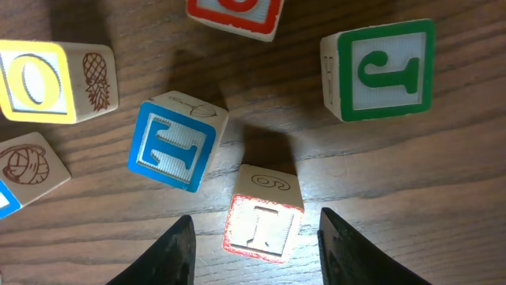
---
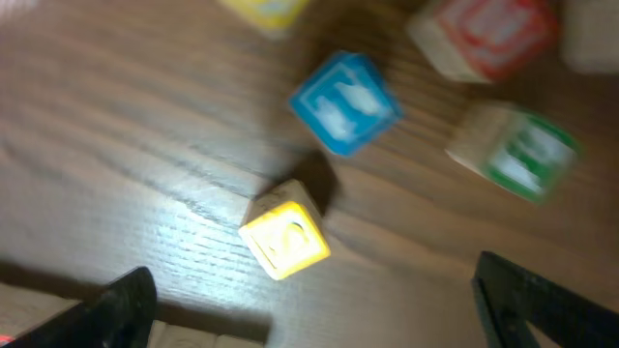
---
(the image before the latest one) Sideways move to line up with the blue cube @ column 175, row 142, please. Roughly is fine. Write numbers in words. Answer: Left: three centimetres
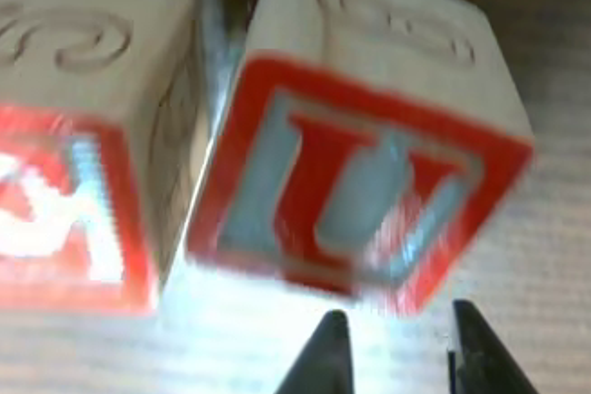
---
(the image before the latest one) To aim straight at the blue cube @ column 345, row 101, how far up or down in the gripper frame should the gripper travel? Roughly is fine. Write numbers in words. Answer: Up: five centimetres
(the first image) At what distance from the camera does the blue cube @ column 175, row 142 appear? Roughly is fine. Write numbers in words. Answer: Ten centimetres
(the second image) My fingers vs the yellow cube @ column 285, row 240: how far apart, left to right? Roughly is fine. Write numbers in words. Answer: Left: one centimetre
